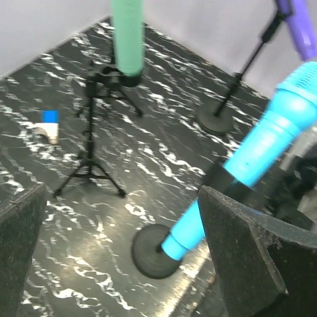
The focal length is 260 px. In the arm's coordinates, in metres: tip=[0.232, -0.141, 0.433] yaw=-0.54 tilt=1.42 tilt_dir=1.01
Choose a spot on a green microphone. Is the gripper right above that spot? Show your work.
Green microphone: at (128, 34)
Where the gripper would land: (97, 279)
Error right in the image ≈ 0.009 m
Error up in the image ≈ 0.199 m
Image right, in the arm's axes = (cos(yaw), sin(yaw)) = (cos(-0.54), sin(-0.54)) = (0.858, -0.514)
Image up, in the arm's axes = (-sin(yaw), cos(yaw)) = (0.514, 0.858)
Move = error right * image right + error up * image up = 0.009 * (0.858, -0.514) + 0.199 * (0.514, 0.858) = (0.110, 0.166) m
New position = tip + move = (0.232, -0.141) + (0.110, 0.166) = (0.342, 0.025) m
Length of the move = sqrt(0.110^2 + 0.166^2) = 0.199 m
Lined up (within 0.02 m)? 0.199 >= 0.02, so no
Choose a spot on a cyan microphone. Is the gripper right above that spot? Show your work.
Cyan microphone: at (262, 144)
Where the gripper would land: (97, 279)
Error right in the image ≈ 0.137 m
Error up in the image ≈ 0.075 m
Image right, in the arm's axes = (cos(yaw), sin(yaw)) = (cos(-0.54), sin(-0.54)) = (0.858, -0.514)
Image up, in the arm's axes = (-sin(yaw), cos(yaw)) = (0.514, 0.858)
Move = error right * image right + error up * image up = 0.137 * (0.858, -0.514) + 0.075 * (0.514, 0.858) = (0.156, -0.006) m
New position = tip + move = (0.232, -0.141) + (0.156, -0.006) = (0.388, -0.147) m
Length of the move = sqrt(0.156^2 + (-0.006)^2) = 0.156 m
Lined up (within 0.02 m)? 0.156 >= 0.02, so no
